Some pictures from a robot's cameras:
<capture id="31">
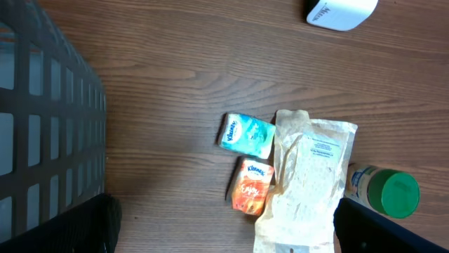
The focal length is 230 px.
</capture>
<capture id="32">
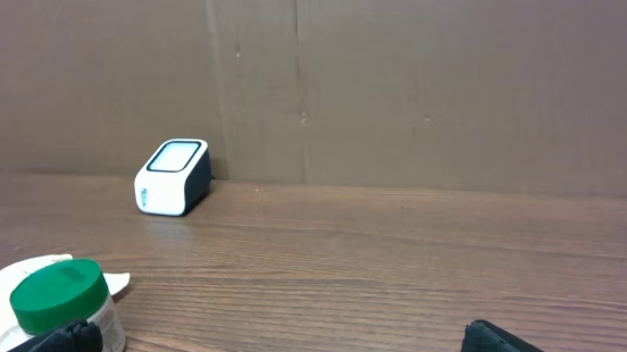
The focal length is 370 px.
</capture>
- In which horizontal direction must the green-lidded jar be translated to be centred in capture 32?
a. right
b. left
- a
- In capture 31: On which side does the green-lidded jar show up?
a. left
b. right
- b
